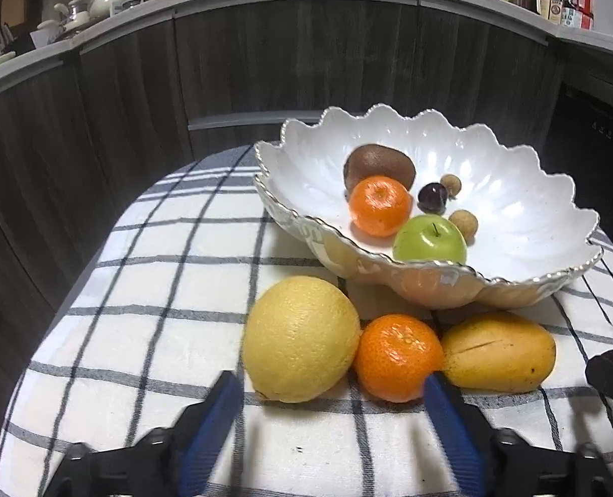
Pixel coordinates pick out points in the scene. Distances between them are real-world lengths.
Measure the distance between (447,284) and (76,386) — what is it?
229 mm

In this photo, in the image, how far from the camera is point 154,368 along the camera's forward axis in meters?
0.16

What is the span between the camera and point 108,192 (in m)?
0.94

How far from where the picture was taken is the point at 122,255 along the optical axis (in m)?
0.25

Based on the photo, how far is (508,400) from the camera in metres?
0.13

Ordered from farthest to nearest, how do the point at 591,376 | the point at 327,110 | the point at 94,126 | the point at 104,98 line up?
the point at 94,126 > the point at 104,98 > the point at 327,110 > the point at 591,376

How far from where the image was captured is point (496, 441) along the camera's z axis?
0.06m

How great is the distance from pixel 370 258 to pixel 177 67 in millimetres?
823

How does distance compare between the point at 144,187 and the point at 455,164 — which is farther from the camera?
the point at 144,187

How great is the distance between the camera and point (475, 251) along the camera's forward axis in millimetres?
225

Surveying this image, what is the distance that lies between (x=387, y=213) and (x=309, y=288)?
102 millimetres

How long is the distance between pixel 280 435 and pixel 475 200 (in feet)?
0.93

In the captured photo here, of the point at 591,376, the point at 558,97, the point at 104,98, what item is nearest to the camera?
the point at 591,376

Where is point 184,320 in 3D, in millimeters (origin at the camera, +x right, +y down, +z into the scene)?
(-82, 45, 189)

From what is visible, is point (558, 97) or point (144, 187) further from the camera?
point (144, 187)

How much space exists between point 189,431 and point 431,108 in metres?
0.82

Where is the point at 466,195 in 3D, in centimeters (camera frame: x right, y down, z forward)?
(16.6, -6.1, 29.3)

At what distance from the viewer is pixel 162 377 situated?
0.511 feet

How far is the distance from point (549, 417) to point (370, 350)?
124 millimetres

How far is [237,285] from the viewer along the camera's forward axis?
21.2 centimetres

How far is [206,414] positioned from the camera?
8.2 centimetres

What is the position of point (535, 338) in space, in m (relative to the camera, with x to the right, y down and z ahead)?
(0.125, 0.045, 0.129)
